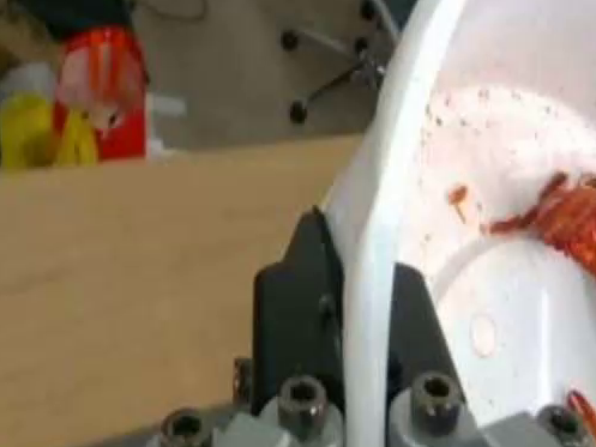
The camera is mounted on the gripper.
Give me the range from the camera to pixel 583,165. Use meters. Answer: 0.217 meters.
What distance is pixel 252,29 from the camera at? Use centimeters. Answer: 247.8 centimeters.
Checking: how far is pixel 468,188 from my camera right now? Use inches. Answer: 7.9 inches.
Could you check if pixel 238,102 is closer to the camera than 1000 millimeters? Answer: No.
